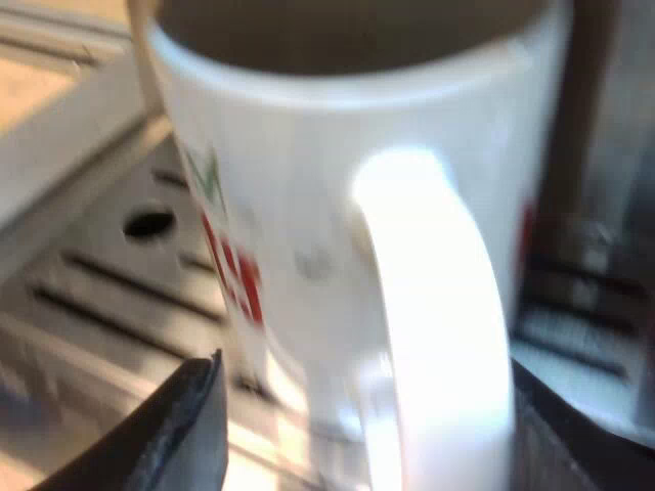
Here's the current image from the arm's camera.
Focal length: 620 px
Input: Could you estimate how far the spot at pixel [300, 454] is from the camera? Measure in m. Digits only.
Output: 0.164
Input: I want to know how far the spot at pixel [309, 465] is from the camera. Measure in m. Digits only.
Output: 0.161
Input: Camera distance of the spot at pixel [189, 434]? Measure in m. Digits only.
Output: 0.103
